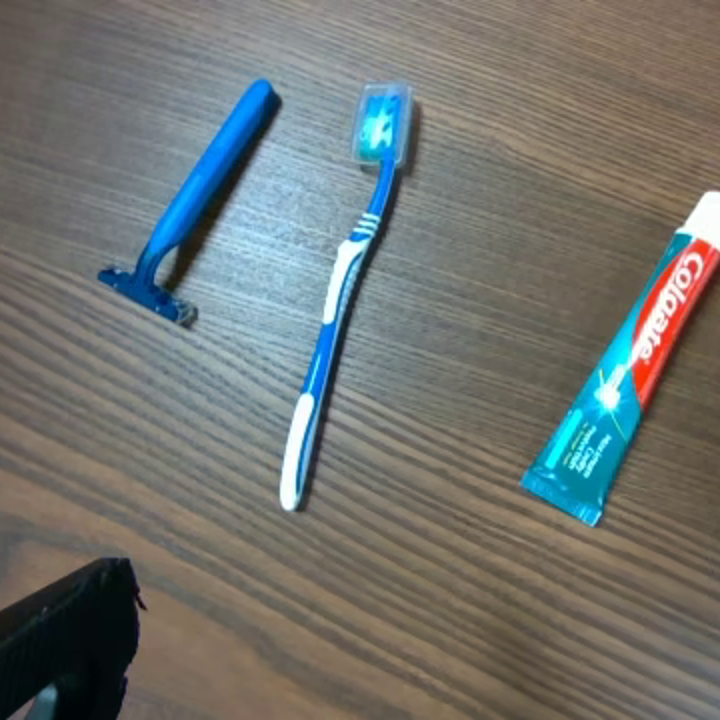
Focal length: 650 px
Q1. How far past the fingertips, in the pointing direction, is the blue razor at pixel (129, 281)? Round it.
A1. Approximately 19 cm

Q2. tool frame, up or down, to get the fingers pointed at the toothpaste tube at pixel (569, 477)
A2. Down

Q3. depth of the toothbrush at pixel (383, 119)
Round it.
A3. Approximately 27 cm

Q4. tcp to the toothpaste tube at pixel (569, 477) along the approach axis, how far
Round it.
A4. Approximately 15 cm

